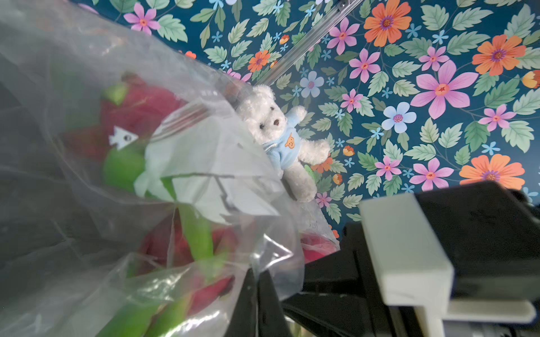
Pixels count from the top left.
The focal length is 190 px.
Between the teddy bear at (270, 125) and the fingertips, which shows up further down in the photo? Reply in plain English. The fingertips are further down in the photo.
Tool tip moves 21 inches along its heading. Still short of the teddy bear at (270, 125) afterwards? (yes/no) no
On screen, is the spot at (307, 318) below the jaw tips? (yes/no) Yes.
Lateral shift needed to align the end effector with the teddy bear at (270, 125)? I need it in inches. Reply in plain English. It's 1 inch right.
